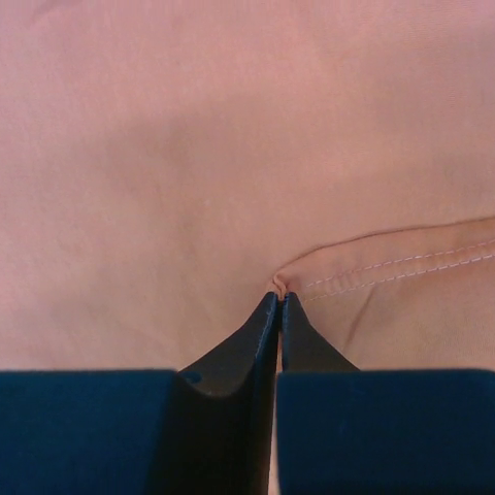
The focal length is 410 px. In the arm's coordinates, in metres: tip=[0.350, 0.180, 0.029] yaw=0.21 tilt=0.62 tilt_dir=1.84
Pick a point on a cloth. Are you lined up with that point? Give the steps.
Cloth: pixel (404, 164)
Where the gripper would land if it went straight down: (281, 295)
Gap right in the picture ~ 0.045 m
Gap up in the picture ~ 0.049 m
Picture right, in the arm's axes = (cos(yaw), sin(yaw)) = (cos(0.21), sin(0.21)) = (0.978, 0.208)
Picture up, in the arm's axes = (-sin(yaw), cos(yaw)) = (-0.208, 0.978)
Move = gap right * picture right + gap up * picture up = 0.045 * (0.978, 0.208) + 0.049 * (-0.208, 0.978) = (0.034, 0.057) m
New position = tip + move = (0.350, 0.180) + (0.034, 0.057) = (0.384, 0.237) m
Length of the move = sqrt(0.034**2 + 0.057**2) = 0.066 m
Lined up (within 0.02 m)? 0.066 >= 0.02, so no
